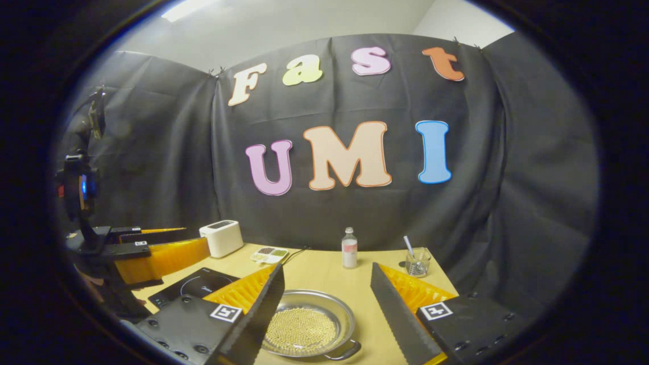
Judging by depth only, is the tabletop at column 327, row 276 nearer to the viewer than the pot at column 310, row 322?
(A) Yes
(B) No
B
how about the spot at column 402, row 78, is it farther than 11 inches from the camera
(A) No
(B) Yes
B
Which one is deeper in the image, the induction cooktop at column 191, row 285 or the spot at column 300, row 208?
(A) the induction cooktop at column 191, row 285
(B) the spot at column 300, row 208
B
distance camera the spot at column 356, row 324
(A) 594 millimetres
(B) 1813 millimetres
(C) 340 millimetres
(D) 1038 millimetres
C
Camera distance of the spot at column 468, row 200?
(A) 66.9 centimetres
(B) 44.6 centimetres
A
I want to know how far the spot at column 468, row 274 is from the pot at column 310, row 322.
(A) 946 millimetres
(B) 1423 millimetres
A
